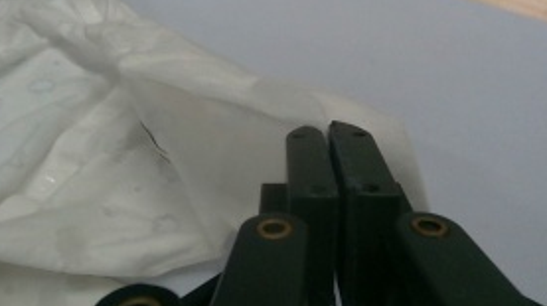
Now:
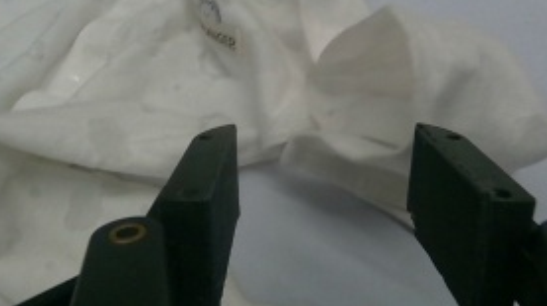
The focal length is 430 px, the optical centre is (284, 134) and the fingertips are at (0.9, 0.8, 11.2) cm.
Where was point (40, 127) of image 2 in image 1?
[14, 240]
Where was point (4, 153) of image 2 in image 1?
out of view
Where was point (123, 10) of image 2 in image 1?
[94, 119]
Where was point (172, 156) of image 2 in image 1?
[127, 259]
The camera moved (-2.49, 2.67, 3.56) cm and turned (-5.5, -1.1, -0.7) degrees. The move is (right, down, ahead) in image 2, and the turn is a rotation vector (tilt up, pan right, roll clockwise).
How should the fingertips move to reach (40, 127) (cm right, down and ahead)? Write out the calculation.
Same point in image 1: (14, 240)
Lens distortion: small
Corrected for the turn = (14, 240) rotated by (5.5, 1.1, 0.7) degrees = (29, 193)
Disparity in y = 193 − 127 = 66 px
Pixels from centre = 193 − 134 = 59 px
Depth = (focal length × move down − pixels from centre × move ahead) ÷ disparity = (430 × 2.67 − 59 × 3.56) ÷ 66 = (1148.1 − 210.04) ÷ 66 = 938.06 ÷ 66 = 14.2 cm
Right of the camera = (x − centre x) × depth ÷ focal length = (40 − 284) × 14.2 ÷ 430 = -8.1 cm
Down from the camera = (y − centre y) × depth ÷ focal length = (127 − 134) × 14.2 ÷ 430 = -0.2 cm
From the fingertips = (right, down, depth) − fingertips = (-8.1, -0.2, 14.2) − (0.9, 0.8, 11.2) = (-9.0, -1.0, 3.0) cm
Between the fingers? no
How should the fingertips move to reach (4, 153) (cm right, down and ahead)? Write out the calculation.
Same point in image 1: out of view, so can't triangulate
Estimated depth ≈ 14.8 cm
Right of the camera = (x − centre x) × depth ÷ focal length = (4 − 284) × 14.8 ÷ 430 = -9.6 cm
Down from the camera = (y − centre y) × depth ÷ focal length = (153 − 134) × 14.8 ÷ 430 = 0.7 cm
From the fingertips = (right, down, depth) − fingertips = (-9.6, 0.7, 14.8) − (0.9, 0.8, 11.2) = (-10.5, -0.1, 3.6) cm
Between the fingers? no
